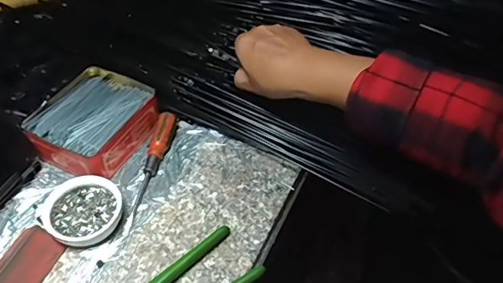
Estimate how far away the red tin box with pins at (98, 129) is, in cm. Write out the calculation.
Edge pixels: (52, 164), (136, 80)
Physical size across the view ≈ 13.5 cm
Size in the image = √((136 - 52)² + (164 - 80)²) = 119 px
Focal length ≈ 450 px
Distance = focal length · physical size / size in the image = 450 · 13.5 / 119 = 51.1 cm
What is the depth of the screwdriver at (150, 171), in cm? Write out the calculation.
Edge pixels: (172, 113), (126, 228)
Physical size across the view ≈ 13.4 cm
Size in the image = √((172 - 126)² + (228 - 113)²) = 124 px
Distance = focal length · physical size / size in the image = 450 · 13.4 / 124 = 48.6 cm
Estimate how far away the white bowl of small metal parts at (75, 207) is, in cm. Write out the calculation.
Edge pixels: (39, 211), (122, 211)
Physical size across the view ≈ 8.3 cm
Size in the image = 122 - 39 = 83 px
Distance = focal length · physical size / size in the image = 450 · 8.3 / 83 = 45.0 cm
